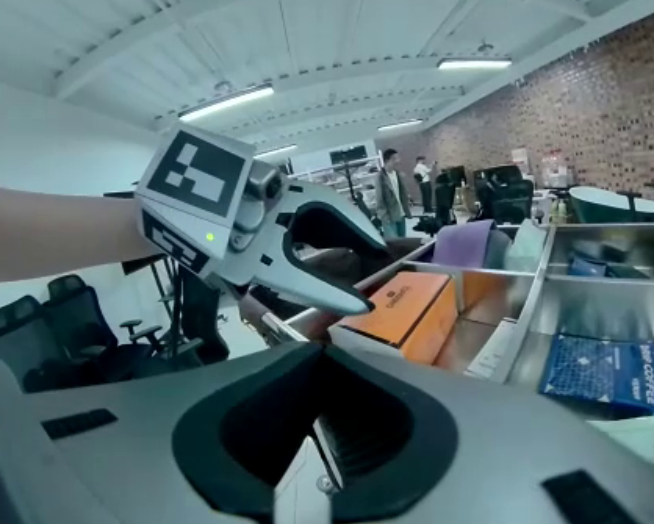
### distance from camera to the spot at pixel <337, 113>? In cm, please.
around 352.6cm

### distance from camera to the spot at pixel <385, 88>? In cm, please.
around 322.6cm

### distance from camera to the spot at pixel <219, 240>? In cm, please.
around 13.3cm

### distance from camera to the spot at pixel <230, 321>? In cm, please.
around 269.4cm

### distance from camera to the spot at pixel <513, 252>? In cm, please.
around 30.4cm

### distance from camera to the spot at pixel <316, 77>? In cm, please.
around 256.8cm

